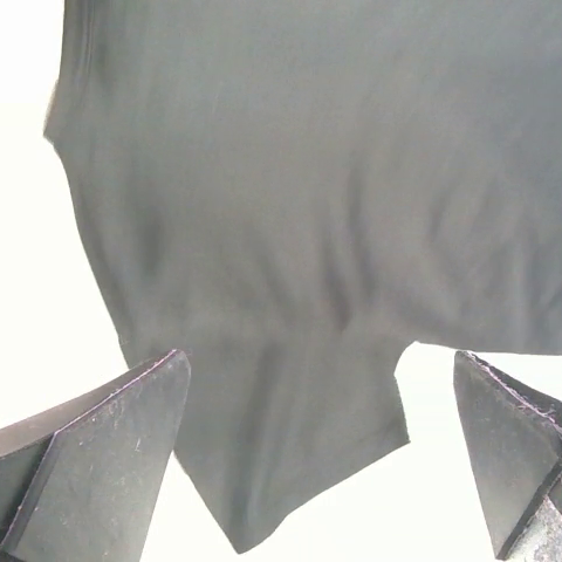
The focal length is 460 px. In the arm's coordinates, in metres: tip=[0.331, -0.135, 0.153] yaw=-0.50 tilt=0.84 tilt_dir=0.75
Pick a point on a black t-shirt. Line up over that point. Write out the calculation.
Black t-shirt: at (319, 186)
Where the gripper would land: (248, 311)
Error right in the picture ≈ 0.045 m
Error up in the picture ≈ 0.080 m
Picture right, in the arm's axes = (cos(yaw), sin(yaw)) = (cos(-0.50), sin(-0.50)) = (0.878, -0.479)
Picture up, in the arm's axes = (-sin(yaw), cos(yaw)) = (0.479, 0.878)
Move = error right × picture right + error up × picture up = 0.045 × (0.878, -0.479) + 0.080 × (0.479, 0.878) = (0.078, 0.049) m
New position = tip + move = (0.331, -0.135) + (0.078, 0.049) = (0.409, -0.086) m
Distance to move = √(0.078² + 0.049²) = 0.092 m
Lined up to begin with (within 0.02 m)? 0.092 ≥ 0.02, so no
